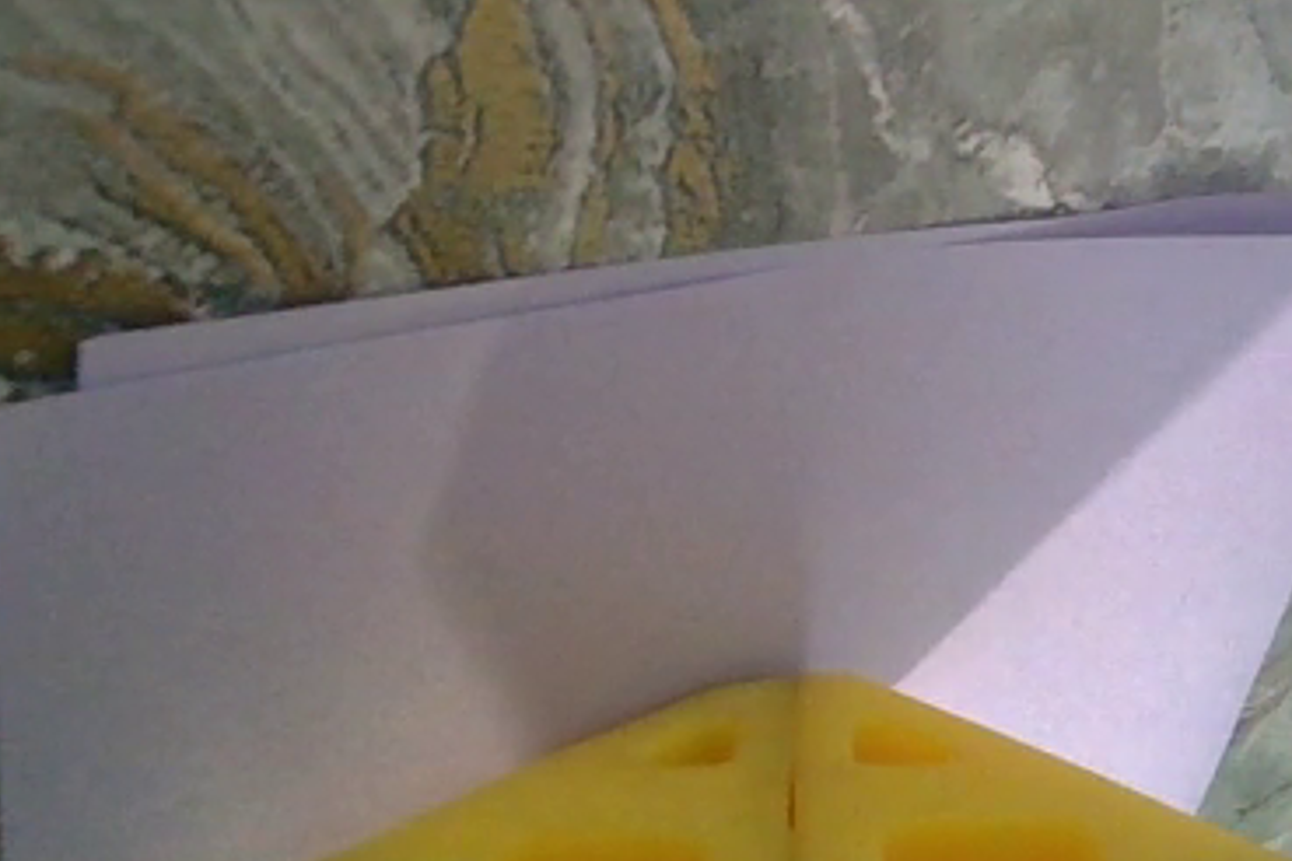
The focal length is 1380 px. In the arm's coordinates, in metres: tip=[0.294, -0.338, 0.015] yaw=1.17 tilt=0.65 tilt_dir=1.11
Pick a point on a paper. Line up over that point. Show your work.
Paper: at (1010, 477)
Where the gripper would land: (770, 744)
Error right in the image: about 0.020 m
Error up in the image: about 0.015 m
Image right, in the arm's axes = (cos(yaw), sin(yaw)) = (cos(1.17), sin(1.17)) = (0.390, 0.921)
Image up, in the arm's axes = (-sin(yaw), cos(yaw)) = (-0.921, 0.390)
Move = error right * image right + error up * image up = 0.020 * (0.390, 0.921) + 0.015 * (-0.921, 0.390) = (-0.006, 0.024) m
Target = tip + move = (0.294, -0.338) + (-0.006, 0.024) = (0.288, -0.314) m
Length of the move = sqrt((-0.006)^2 + 0.024^2) = 0.025 m
Already lined up (within 0.02 m)? 0.025 >= 0.02, so no
